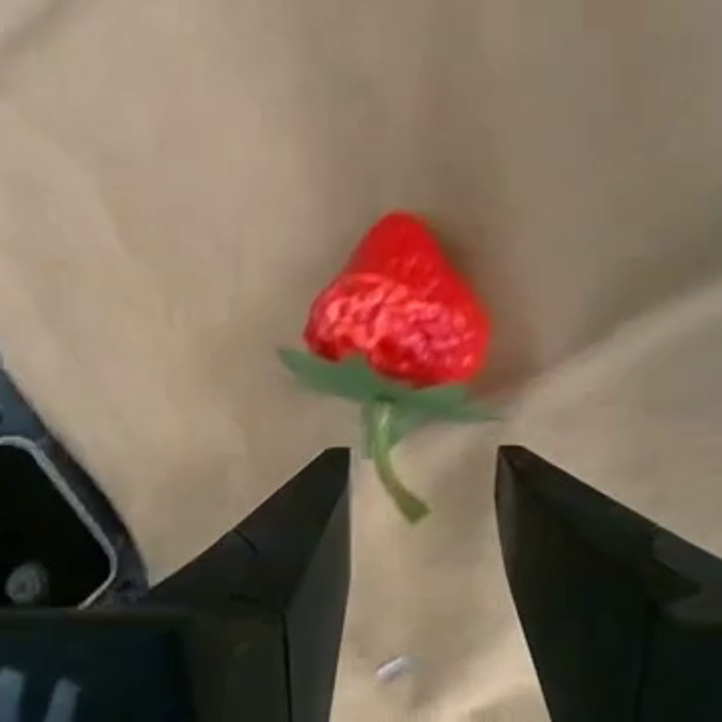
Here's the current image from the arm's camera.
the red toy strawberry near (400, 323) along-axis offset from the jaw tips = 1.0 cm
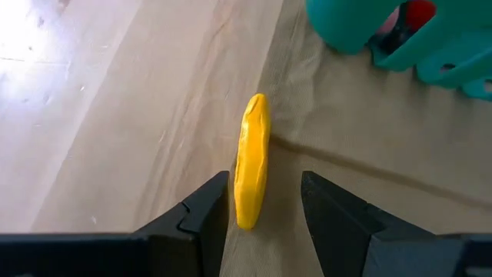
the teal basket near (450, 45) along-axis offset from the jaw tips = 2.0 cm
